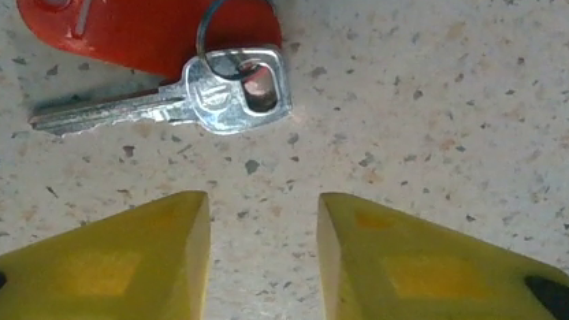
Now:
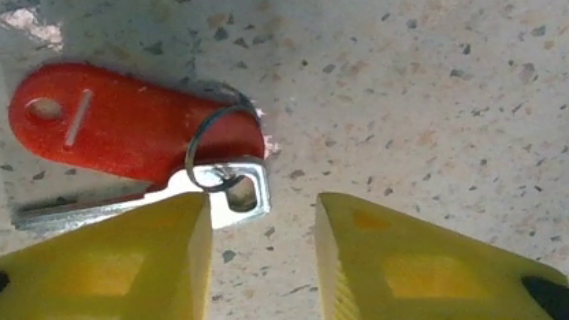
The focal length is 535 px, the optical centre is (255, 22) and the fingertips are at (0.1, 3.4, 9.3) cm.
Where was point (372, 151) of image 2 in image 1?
[398, 45]
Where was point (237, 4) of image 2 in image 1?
out of view
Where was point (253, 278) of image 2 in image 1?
[279, 193]
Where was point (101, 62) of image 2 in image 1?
out of view
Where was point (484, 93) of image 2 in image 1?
out of view
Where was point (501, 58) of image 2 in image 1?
out of view
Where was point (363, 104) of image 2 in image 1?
out of view
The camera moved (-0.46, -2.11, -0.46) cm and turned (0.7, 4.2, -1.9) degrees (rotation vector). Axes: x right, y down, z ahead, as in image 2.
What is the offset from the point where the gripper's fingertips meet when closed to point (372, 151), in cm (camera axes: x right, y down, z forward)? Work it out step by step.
Match in image 1: (398, 45)
Lens distortion: small
Corrected for the turn = (398, 45) rotated by (-0.7, -4.2, 1.9) degrees = (356, 55)
Disparity in y = 55 - 151 = -96 px
Pixels from centre = 55 - 22 = 33 px
Depth = (focal length * move down - pixels from centre * move ahead) / disparity = (535 * (-2.11) - 33 * (-0.46)) / (-96) = (-1128.85 - (-15.18)) / (-96) = -1113.67 / (-96) = 11.6 cm
Right of the camera = (x - centre x) * depth / focal length = (372 - 255) * 11.6 / 535 = 2.5 cm
Down from the camera = (y - centre y) * depth / focal length = (151 - 22) * 11.6 / 535 = 2.8 cm
From the fingertips = (right, down, depth) - fingertips = (2.5, 2.8, 11.6) - (0.1, 3.4, 9.3) = (2.4, -0.6, 2.3) cm
Would closing now pinch that exact spot? no
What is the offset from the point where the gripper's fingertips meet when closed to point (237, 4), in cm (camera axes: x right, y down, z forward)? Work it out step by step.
Match in image 1: out of view, so can't triangulate
Estimated depth: about 9.3 cm
Right of the camera = (x - centre x) * depth / focal length = (237 - 255) * 9.3 / 535 = -0.3 cm
Down from the camera = (y - centre y) * depth / focal length = (4 - 22) * 9.3 / 535 = -0.3 cm
From the fingertips = (right, down, depth) - fingertips = (-0.3, -0.3, 9.3) - (0.1, 3.4, 9.3) = (-0.4, -3.7, 0.0) cm
Would closing now pinch that exact spot? no
